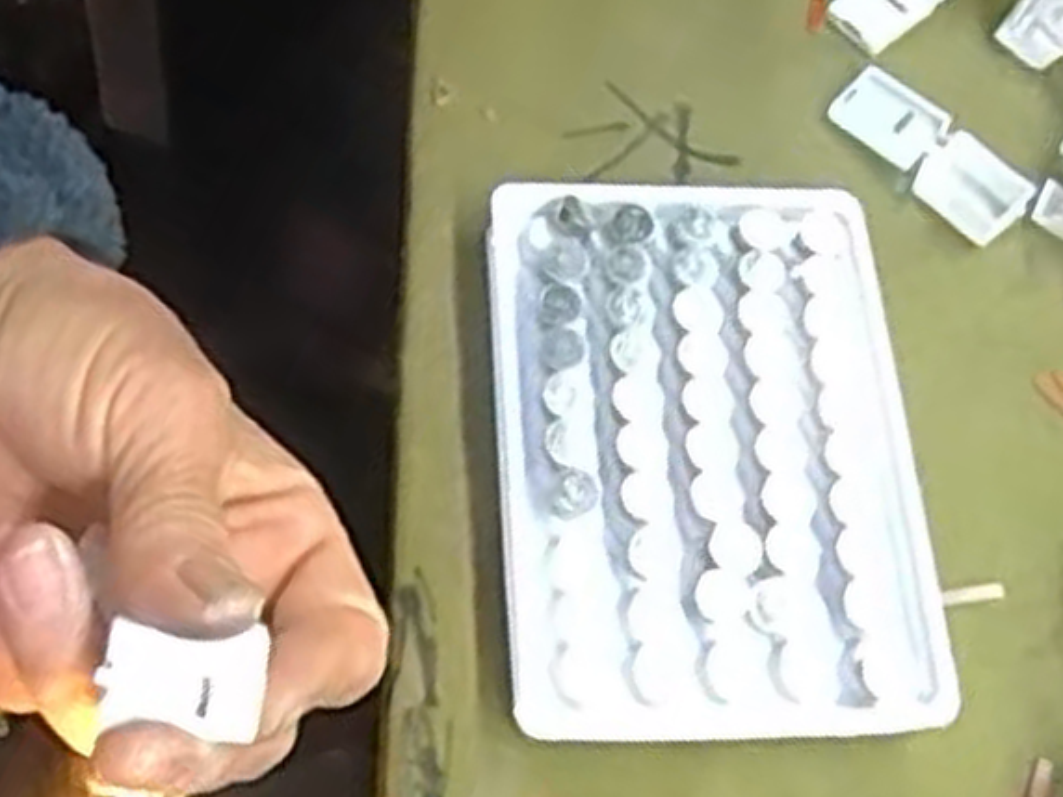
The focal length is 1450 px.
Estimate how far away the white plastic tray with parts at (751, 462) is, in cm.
33.6
